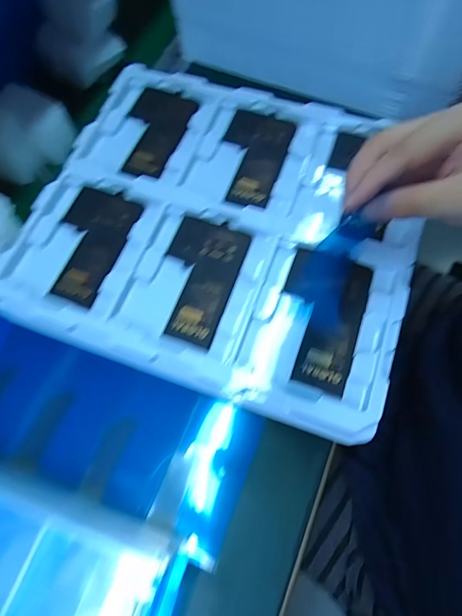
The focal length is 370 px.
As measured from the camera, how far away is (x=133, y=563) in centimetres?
24.1

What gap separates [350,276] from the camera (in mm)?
301

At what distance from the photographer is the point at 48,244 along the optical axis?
323mm

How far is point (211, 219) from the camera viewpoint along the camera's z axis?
0.325m

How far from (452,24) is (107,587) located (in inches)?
19.95

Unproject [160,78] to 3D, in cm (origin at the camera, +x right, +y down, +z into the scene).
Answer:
(-7.2, -23.5, 38.5)

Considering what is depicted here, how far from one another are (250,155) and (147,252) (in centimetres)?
13.4

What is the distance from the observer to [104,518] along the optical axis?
262 mm

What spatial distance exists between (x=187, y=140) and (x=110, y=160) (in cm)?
7.5

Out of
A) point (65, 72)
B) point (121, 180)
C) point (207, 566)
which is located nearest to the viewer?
point (207, 566)

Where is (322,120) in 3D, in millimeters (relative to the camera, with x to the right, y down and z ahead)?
(87, -178, 357)

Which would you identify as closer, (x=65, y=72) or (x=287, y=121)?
(x=287, y=121)

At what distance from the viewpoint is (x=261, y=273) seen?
30.4 centimetres

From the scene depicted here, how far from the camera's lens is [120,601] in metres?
0.231

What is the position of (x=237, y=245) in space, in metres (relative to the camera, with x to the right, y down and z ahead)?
(0.006, -0.053, 0.315)

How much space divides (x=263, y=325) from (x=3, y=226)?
24.8cm

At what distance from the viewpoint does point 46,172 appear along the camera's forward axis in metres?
0.407

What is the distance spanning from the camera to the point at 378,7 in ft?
1.088

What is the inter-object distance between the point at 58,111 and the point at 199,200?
0.669 feet

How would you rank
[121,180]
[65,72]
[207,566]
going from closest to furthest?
[207,566], [121,180], [65,72]

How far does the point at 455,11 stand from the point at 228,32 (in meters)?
0.233

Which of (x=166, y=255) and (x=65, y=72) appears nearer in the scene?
(x=166, y=255)
